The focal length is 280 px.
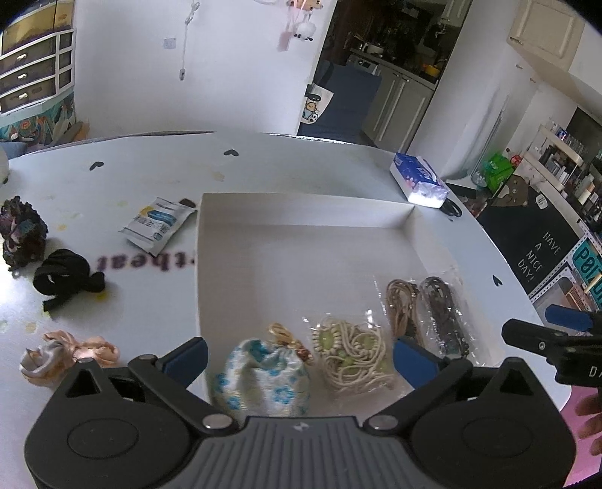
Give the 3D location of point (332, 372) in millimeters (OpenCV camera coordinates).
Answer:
(27, 85, 233)

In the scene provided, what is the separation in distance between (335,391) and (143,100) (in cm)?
138.4

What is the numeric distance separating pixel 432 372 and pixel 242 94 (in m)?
1.373

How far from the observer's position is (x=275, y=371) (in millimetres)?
203

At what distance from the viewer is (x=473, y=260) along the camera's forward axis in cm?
44.3

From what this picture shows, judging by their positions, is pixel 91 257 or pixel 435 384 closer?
pixel 435 384

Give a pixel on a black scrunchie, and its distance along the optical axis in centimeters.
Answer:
(63, 280), 21.5 centimeters

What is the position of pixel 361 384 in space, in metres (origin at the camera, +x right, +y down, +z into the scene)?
(0.052, 0.094, 0.225)

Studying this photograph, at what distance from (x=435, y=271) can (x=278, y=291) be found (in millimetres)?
230

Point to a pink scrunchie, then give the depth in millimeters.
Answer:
(67, 354), 171 millimeters

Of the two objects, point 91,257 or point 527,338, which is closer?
point 527,338

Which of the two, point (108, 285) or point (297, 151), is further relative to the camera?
point (297, 151)

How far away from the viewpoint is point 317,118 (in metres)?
1.343

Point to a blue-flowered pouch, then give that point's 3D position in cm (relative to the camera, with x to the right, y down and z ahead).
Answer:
(263, 380), at (-2.8, 7.9, 19.8)

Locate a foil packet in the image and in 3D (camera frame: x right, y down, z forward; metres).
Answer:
(158, 225), at (-0.175, -0.060, 0.309)

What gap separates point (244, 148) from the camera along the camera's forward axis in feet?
1.615

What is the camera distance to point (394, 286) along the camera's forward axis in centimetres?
32.7

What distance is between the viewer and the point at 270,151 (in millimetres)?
505

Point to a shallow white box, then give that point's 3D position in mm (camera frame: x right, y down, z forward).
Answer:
[301, 210], at (0, -84, 362)

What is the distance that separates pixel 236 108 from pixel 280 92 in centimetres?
22.5

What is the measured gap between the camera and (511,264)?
1.286 metres

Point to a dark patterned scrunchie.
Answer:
(22, 233)

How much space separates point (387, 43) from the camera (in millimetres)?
2258
